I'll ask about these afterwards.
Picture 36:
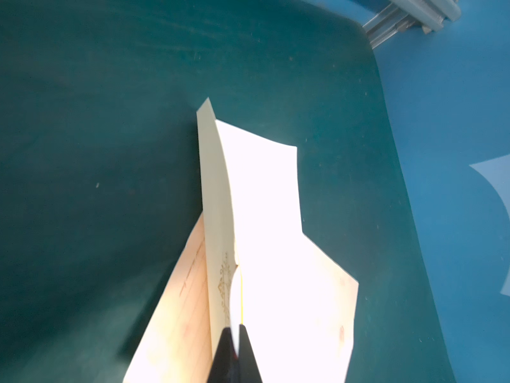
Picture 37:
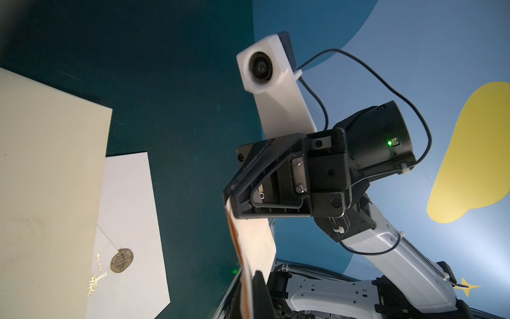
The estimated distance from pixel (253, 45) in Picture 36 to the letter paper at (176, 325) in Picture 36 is 225 millimeters.
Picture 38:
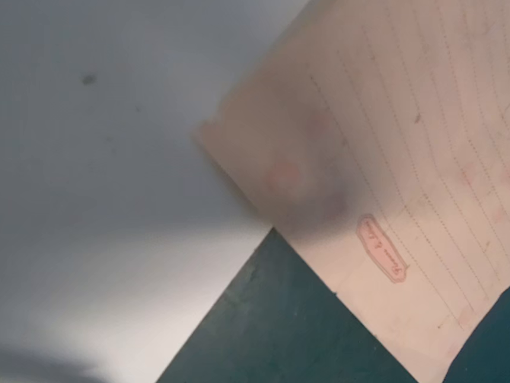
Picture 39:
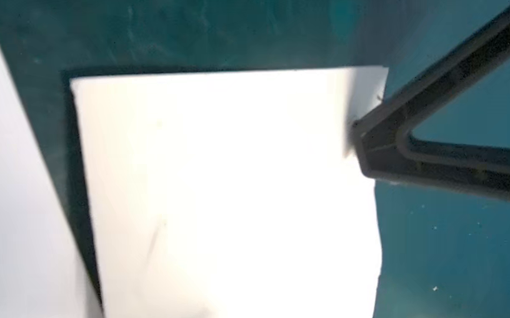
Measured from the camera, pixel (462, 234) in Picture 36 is 385 millimeters away.
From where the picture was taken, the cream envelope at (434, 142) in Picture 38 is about 116 millimeters away.
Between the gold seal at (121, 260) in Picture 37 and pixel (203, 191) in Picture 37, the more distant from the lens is pixel (203, 191) in Picture 37.
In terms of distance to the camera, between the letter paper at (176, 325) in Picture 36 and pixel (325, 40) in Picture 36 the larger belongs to pixel (325, 40) in Picture 36.
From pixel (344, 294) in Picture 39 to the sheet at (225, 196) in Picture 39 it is 73 millimeters.
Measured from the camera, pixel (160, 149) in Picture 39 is 88 millimeters away.
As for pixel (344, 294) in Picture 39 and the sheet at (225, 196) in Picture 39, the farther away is pixel (344, 294) in Picture 39.
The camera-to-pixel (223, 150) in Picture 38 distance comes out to 89 millimeters.
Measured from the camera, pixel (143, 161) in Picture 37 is 222 millimeters away.
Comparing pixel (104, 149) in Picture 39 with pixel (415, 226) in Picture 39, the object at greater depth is pixel (415, 226) in Picture 39.
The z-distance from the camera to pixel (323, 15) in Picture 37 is 450 millimeters.
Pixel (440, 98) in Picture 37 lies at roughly 429 millimeters from the camera.
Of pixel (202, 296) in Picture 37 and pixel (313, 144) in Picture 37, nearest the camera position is pixel (313, 144) in Picture 37.
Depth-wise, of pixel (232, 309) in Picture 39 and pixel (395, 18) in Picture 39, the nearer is pixel (232, 309) in Picture 39.
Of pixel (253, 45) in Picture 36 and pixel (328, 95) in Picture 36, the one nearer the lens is pixel (253, 45) in Picture 36.
